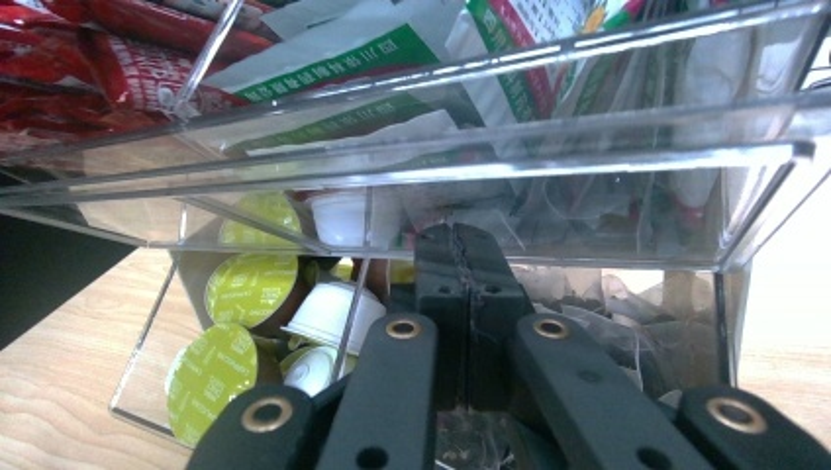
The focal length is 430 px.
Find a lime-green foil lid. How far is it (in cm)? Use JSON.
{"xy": [214, 375], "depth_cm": 18.8}
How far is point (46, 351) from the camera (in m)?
0.437
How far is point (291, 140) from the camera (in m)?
0.100
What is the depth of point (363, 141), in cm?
9.2
